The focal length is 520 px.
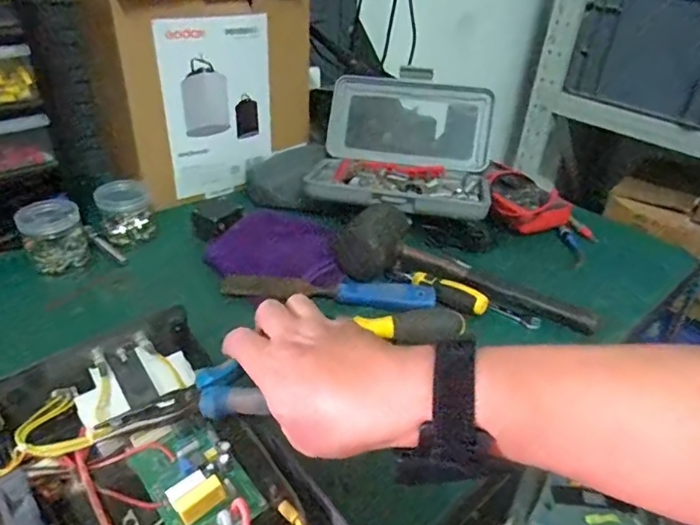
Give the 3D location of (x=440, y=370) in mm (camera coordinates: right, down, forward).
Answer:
(47, 56, 268)

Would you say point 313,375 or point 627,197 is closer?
point 313,375

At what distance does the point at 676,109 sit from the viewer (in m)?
1.512

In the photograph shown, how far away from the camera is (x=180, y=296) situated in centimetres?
57.1

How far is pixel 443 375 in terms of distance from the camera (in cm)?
26.6

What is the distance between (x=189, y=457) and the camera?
32.5cm

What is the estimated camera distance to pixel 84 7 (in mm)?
614

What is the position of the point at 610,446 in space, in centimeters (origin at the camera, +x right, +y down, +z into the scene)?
(12.0, 8.5, 24.0)

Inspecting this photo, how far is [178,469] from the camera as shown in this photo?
1.059ft

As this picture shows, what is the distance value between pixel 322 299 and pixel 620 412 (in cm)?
36.6

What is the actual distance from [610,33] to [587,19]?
0.080 m

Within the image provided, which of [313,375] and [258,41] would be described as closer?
[313,375]

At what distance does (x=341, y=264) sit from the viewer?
60.5cm

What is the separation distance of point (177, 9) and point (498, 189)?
0.484m

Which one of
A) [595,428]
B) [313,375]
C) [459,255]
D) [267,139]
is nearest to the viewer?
[595,428]

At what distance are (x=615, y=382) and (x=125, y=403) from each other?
305 millimetres

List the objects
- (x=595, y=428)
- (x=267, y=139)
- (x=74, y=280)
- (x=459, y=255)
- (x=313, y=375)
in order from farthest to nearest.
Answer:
1. (x=267, y=139)
2. (x=459, y=255)
3. (x=74, y=280)
4. (x=313, y=375)
5. (x=595, y=428)

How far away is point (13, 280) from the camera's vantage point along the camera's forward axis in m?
0.570

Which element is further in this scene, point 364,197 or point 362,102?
point 362,102

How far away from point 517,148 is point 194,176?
4.448ft

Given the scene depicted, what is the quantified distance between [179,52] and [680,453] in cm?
64.3

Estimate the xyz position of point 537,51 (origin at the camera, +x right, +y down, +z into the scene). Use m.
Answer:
(0.554, -0.622, 1.535)

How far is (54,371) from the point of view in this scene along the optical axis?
37.4 cm
